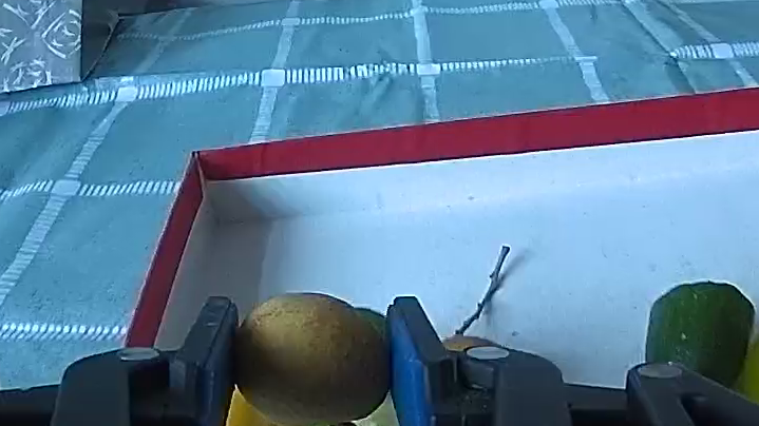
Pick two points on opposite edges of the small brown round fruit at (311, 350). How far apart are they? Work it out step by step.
Actual size: about 2.4 cm
Opposite edges: (311, 293), (311, 424)
Size in the image = 424 - 293 = 131 px
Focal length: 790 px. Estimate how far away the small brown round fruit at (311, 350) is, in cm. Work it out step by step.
Distance from the camera = focal length * actual size / size in the image = 790 * 2.4 / 131 = 14.5 cm
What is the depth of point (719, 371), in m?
0.192
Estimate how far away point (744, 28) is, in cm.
45.9
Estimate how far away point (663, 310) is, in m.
0.210
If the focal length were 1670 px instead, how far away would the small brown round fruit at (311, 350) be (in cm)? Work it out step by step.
Distance from the camera = focal length * actual size / size in the image = 1670 * 2.4 / 131 = 30.6 cm
